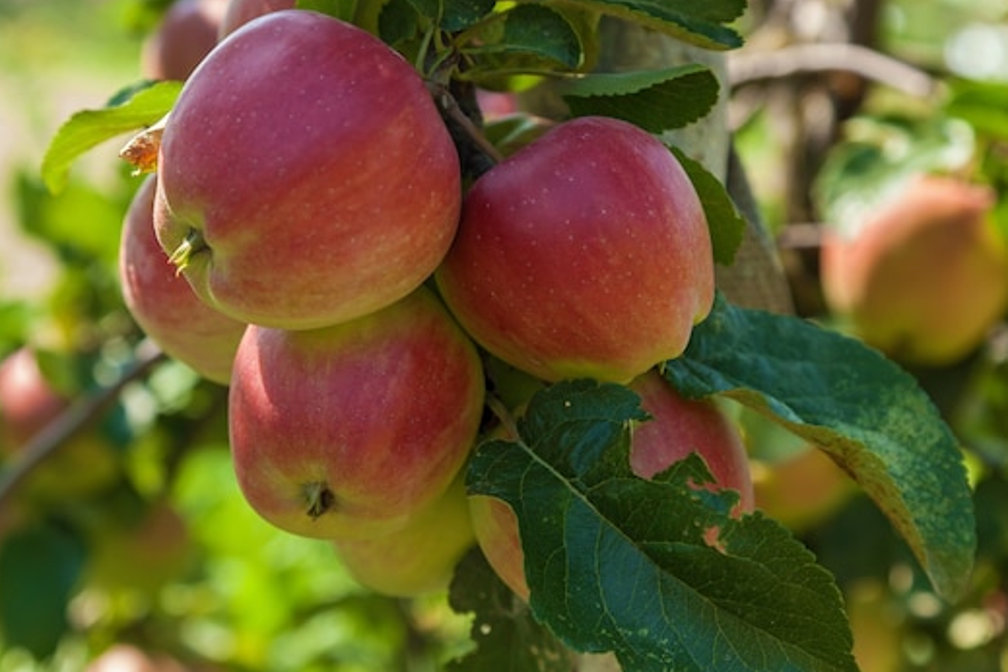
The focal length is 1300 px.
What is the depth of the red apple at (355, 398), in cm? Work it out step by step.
Edges: (228, 409), (483, 409)
Physical size ≈ 8.5 cm
Size in the image = 483 − 228 = 255 px
Distance = focal length × physical size ÷ size in the image = 1300 × 8.5 ÷ 255 = 43.3 cm
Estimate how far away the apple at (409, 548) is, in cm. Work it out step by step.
Edges: (345, 566), (468, 501)
Physical size ≈ 5.4 cm
Size in the image = √((468 − 345)² + (566 − 501)²) = 139 px
Distance = focal length × physical size ÷ size in the image = 1300 × 5.4 ÷ 139 = 50.5 cm
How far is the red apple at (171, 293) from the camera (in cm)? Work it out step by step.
Edges: (126, 215), (229, 384)
Physical size ≈ 7.4 cm
Size in the image = √((229 − 126)² + (384 − 215)²) = 198 px
Distance = focal length × physical size ÷ size in the image = 1300 × 7.4 ÷ 198 = 48.6 cm
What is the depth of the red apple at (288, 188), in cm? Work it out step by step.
Edges: (306, 11), (306, 329)
Physical size ≈ 9.7 cm
Size in the image = 329 − 11 = 318 px
Distance = focal length × physical size ÷ size in the image = 1300 × 9.7 ÷ 318 = 39.7 cm
